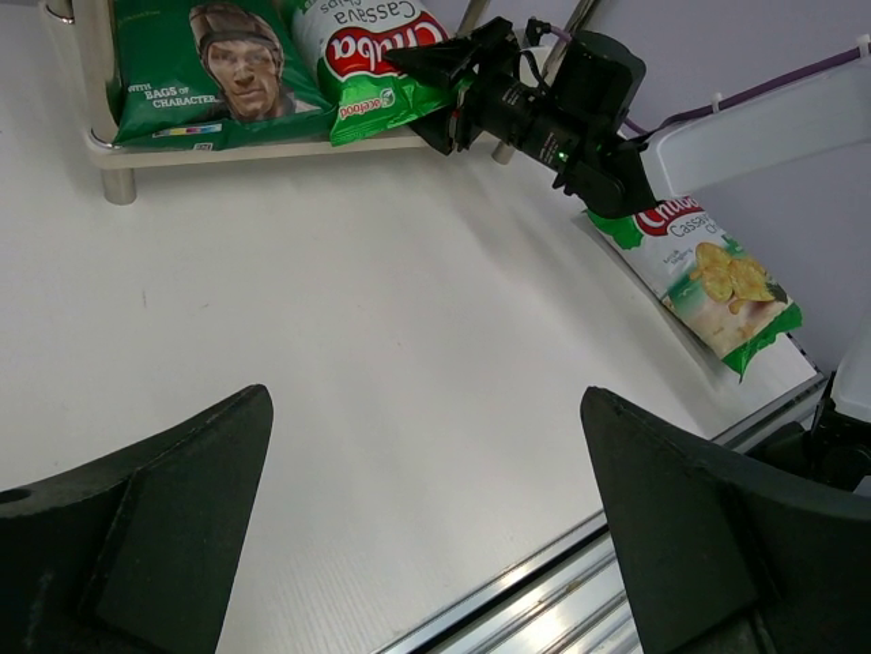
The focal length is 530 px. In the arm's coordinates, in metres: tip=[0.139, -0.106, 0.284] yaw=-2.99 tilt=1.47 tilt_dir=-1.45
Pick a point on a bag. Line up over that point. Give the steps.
Bag: pixel (215, 78)
Where the gripper would land: (290, 571)
Gap right in the image ≈ -0.135 m
Gap up in the image ≈ 0.344 m
Image right, in the arm's axes = (cos(yaw), sin(yaw)) = (cos(-2.99), sin(-2.99)) = (-0.989, -0.151)
Image up, in the arm's axes = (-sin(yaw), cos(yaw)) = (0.151, -0.989)
Move = gap right · image right + gap up · image up = -0.135 · (-0.989, -0.151) + 0.344 · (0.151, -0.989) = (0.185, -0.320) m
Goal = tip + move = (0.139, -0.106) + (0.185, -0.320) = (0.324, -0.426) m
Length of the move = √(0.185² + (-0.320)²) = 0.370 m
Lined up already (within 0.02 m)? 0.370 ≥ 0.02, so no
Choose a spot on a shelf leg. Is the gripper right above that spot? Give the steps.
Shelf leg: pixel (119, 183)
Where the gripper would land: (290, 571)
Gap right in the image ≈ -0.197 m
Gap up in the image ≈ 0.287 m
Image right, in the arm's axes = (cos(yaw), sin(yaw)) = (cos(-2.99), sin(-2.99)) = (-0.989, -0.151)
Image up, in the arm's axes = (-sin(yaw), cos(yaw)) = (0.151, -0.989)
Move = gap right · image right + gap up · image up = -0.197 · (-0.989, -0.151) + 0.287 · (0.151, -0.989) = (0.238, -0.254) m
Goal = tip + move = (0.139, -0.106) + (0.238, -0.254) = (0.377, -0.360) m
Length of the move = √(0.238² + (-0.254)²) = 0.348 m
Lined up (within 0.02 m)? 0.348 ≥ 0.02, so no
